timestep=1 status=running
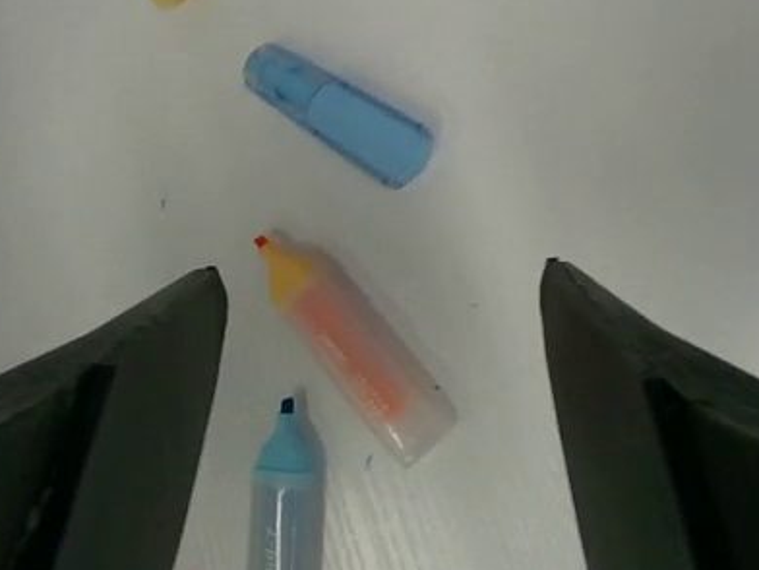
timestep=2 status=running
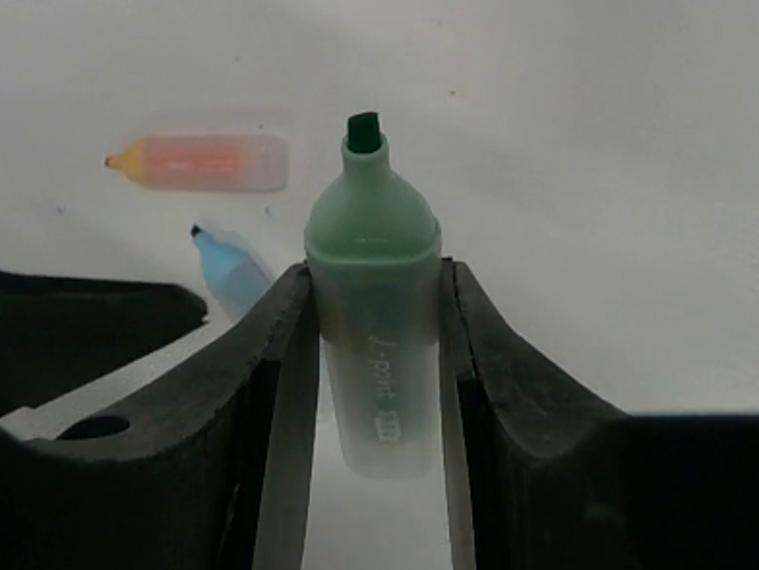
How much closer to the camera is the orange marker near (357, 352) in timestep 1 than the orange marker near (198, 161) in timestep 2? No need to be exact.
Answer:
2 in
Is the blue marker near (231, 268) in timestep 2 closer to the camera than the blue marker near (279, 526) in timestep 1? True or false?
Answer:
False
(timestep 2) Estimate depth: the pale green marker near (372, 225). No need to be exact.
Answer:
~5 in
